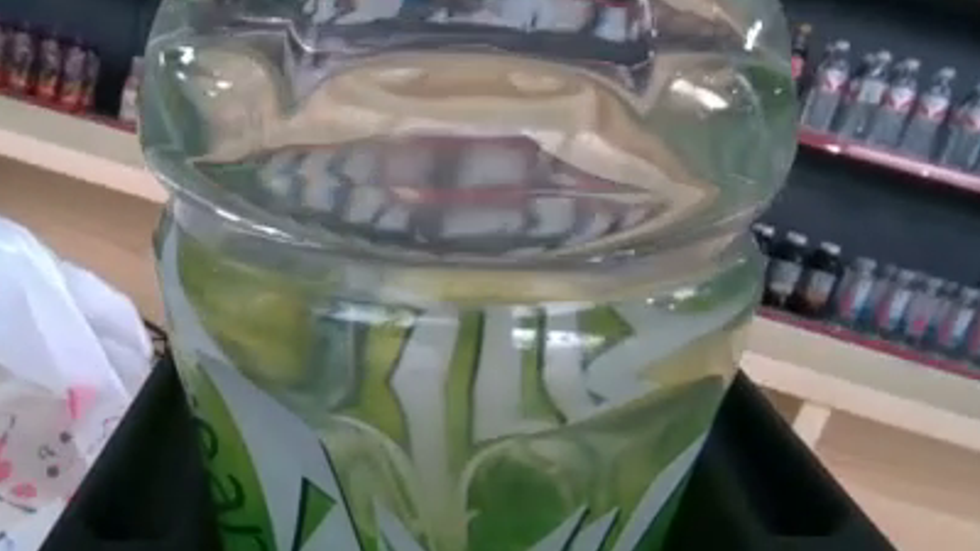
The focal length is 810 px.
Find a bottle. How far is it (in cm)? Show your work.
Position in the image: (932, 106)
Endpoints: (914, 156), (945, 68)
Apparent size = √((945 - 914)² + (156 - 68)²) = 93 px
Actual size ≈ 19.1 cm
Distance = focal length × actual size / apparent size = 810 × 19.1 / 93 = 166.4 cm
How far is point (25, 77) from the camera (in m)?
2.009
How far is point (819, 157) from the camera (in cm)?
185.9
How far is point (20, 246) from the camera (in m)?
0.506
